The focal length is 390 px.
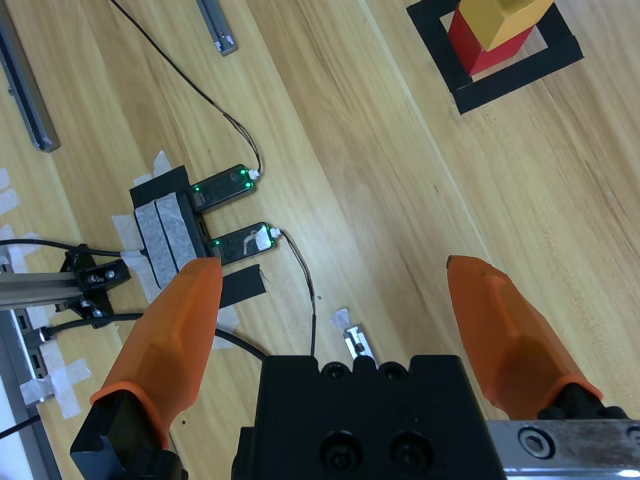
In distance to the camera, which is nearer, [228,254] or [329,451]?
[329,451]

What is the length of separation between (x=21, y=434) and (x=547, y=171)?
0.51 metres

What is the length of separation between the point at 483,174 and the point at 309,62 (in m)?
0.17

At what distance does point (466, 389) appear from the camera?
0.08 meters

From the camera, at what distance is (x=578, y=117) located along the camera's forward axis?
0.990ft

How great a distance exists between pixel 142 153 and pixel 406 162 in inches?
9.15

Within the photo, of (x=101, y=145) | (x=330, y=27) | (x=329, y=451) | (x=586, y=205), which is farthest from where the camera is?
(x=101, y=145)

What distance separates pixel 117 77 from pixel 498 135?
0.34 meters

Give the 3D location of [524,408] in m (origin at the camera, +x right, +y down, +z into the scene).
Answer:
(0.054, 0.042, 0.102)

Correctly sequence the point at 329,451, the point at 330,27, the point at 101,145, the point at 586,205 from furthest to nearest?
the point at 101,145, the point at 330,27, the point at 586,205, the point at 329,451

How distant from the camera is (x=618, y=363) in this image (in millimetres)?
291

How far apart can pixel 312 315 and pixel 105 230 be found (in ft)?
0.67

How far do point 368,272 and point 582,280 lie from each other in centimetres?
16.3

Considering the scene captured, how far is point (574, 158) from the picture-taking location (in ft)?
0.99

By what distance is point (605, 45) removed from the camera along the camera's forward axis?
301mm

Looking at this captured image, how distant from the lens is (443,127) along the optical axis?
0.32m

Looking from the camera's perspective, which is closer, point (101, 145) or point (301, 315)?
point (301, 315)

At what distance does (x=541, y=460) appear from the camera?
0.07m

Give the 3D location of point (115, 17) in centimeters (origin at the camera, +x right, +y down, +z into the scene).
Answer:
(-18.9, -21.4, 35.9)

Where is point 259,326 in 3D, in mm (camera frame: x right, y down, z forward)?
(-51, 66, 330)

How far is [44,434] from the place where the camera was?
13.89 inches

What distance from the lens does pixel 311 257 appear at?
32.6 centimetres
